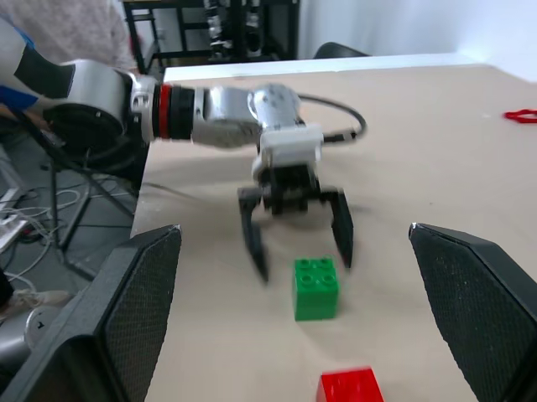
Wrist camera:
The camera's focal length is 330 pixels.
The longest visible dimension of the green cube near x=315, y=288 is 5 centimetres.
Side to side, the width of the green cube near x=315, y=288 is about 3 centimetres.
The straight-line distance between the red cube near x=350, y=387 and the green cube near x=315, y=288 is 7 centimetres.
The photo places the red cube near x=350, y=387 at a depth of 17 centimetres.
